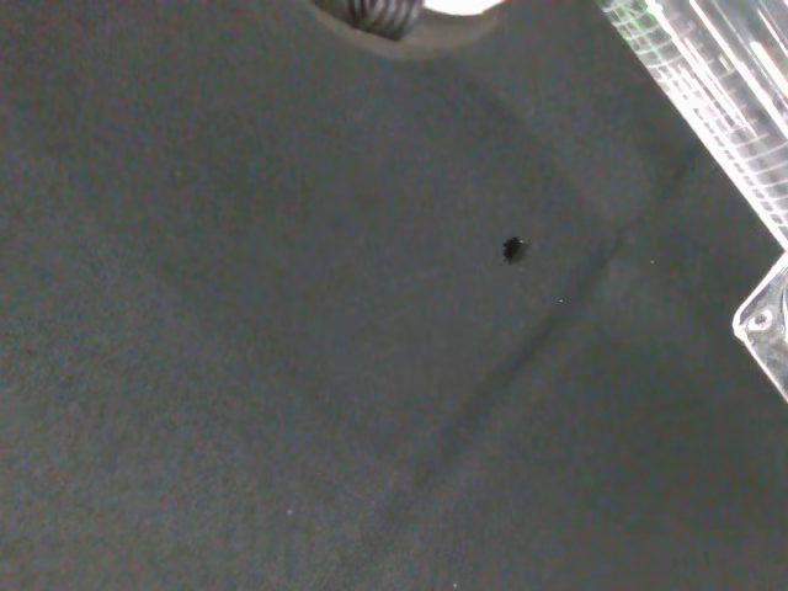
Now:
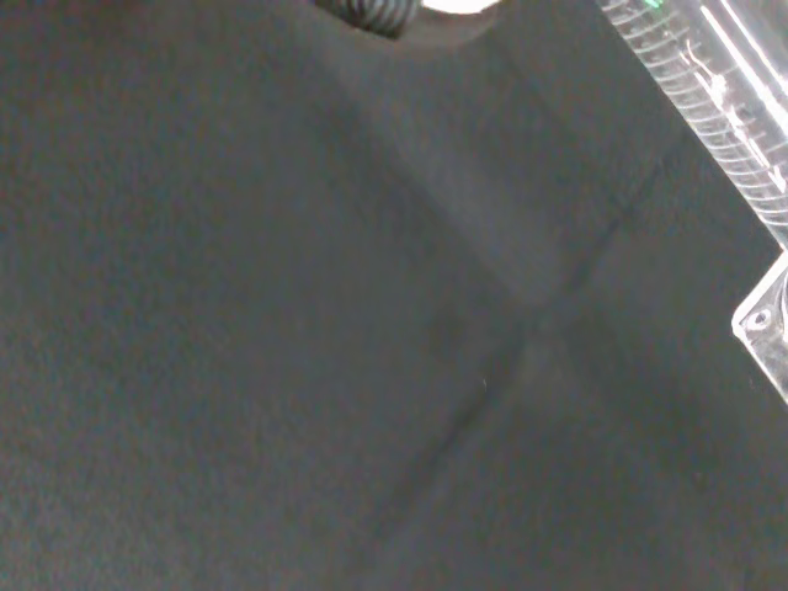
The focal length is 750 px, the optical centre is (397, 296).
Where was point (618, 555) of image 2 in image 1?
[713, 486]
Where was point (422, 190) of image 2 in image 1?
[487, 92]
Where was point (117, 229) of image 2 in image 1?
[171, 138]
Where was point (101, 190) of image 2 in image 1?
[154, 98]
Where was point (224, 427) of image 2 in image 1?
[286, 339]
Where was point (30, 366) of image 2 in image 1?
[94, 274]
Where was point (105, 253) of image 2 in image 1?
[160, 162]
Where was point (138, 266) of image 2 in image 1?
[193, 176]
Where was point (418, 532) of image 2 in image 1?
[489, 451]
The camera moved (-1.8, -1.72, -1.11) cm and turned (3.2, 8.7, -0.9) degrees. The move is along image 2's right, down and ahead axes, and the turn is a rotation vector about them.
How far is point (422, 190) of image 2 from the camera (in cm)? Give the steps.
In image 1: (487, 92)
Lens distortion: small
Corrected for the turn = (487, 92) rotated by (-3.2, -8.7, 0.9) degrees = (375, 138)
Shift in y = 138 - 190 = -52 px
Pixels from centre = 138 - 296 = -158 px
Depth = (focal length * move down - pixels from centre * move ahead) / shift = (750 * (-1.72) - (-158) * (-1.11)) / (-52) = (-1290 - 175.38) / (-52) = -1465.38 / (-52) = 28.2 cm
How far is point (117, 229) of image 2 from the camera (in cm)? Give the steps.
In image 1: (171, 138)
Lens distortion: small
Corrected for the turn = (171, 138) rotated by (-3.2, -8.7, 0.9) degrees = (45, 169)
Shift in x = 45 - 117 = -72 px
Pixels from centre = 45 - 397 = -352 px
Depth = (focal length * move right - pixels from centre * move ahead) / shift = (750 * (-1.8) - (-352) * (-1.11)) / (-72) = (-1350 - 390.72) / (-72) = -1740.72 / (-72) = 24.2 cm
